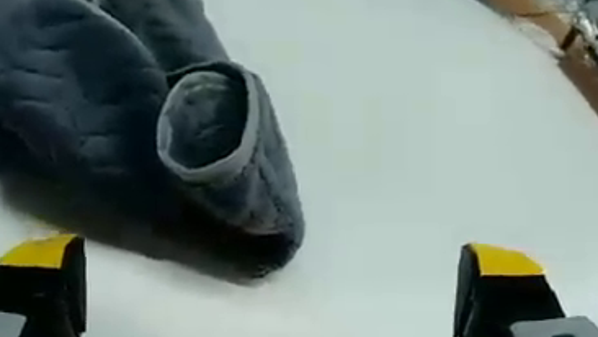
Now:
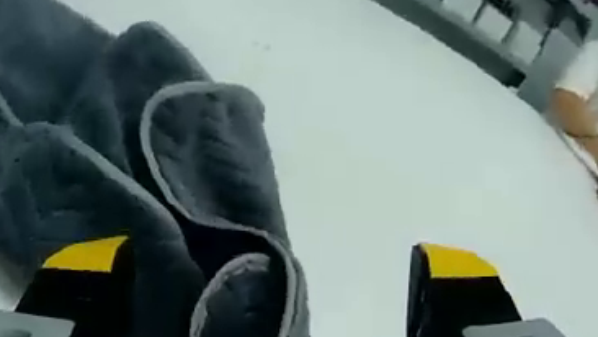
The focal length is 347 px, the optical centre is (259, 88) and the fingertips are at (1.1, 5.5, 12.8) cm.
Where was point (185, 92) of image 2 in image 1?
out of view
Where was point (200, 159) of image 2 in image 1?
[151, 36]
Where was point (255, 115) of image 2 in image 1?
[193, 2]
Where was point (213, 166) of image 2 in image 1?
[163, 38]
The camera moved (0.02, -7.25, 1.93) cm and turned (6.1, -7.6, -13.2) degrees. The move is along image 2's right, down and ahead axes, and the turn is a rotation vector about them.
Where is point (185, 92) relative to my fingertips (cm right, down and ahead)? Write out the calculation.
Match in image 1: out of view, so can't triangulate
Depth by eye ≈ 23.8 cm
Right of the camera = (x − centre x) × depth ÷ focal length = (185 − 259) × 23.8 ÷ 347 = -5.1 cm
Down from the camera = (y − centre y) × depth ÷ focal length = (92 − 88) × 23.8 ÷ 347 = 0.3 cm
From the fingertips = (right, down, depth) − fingertips = (-5.1, 0.3, 23.8) − (1.1, 5.5, 12.8) = (-6.2, -5.2, 11.0) cm
Between the fingers? no
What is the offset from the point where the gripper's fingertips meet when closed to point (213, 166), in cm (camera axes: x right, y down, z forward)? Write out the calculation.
Match in image 1: (163, 38)
Lens distortion: small
Without the rotation = (163, 38) rotated by (-6.1, 7.6, 13.2) degrees = (221, 61)
Shift in y = 61 − 166 = -105 px
Pixels from centre = 61 − 88 = -27 px
Depth = (focal length × move down − pixels from centre × move ahead) ÷ shift = (347 × (-7.25) − (-27) × 1.93) ÷ (-105) = (-2515.75 − (-52.11)) ÷ (-105) = -2463.64 ÷ (-105) = 23.5 cm
Right of the camera = (x − centre x) × depth ÷ focal length = (213 − 259) × 23.5 ÷ 347 = -3.1 cm
Down from the camera = (y − centre y) × depth ÷ focal length = (166 − 88) × 23.5 ÷ 347 = 5.3 cm
From the fingertips = (right, down, depth) − fingertips = (-3.1, 5.3, 23.5) − (1.1, 5.5, 12.8) = (-4.2, -0.2, 10.7) cm
Between the fingers? no
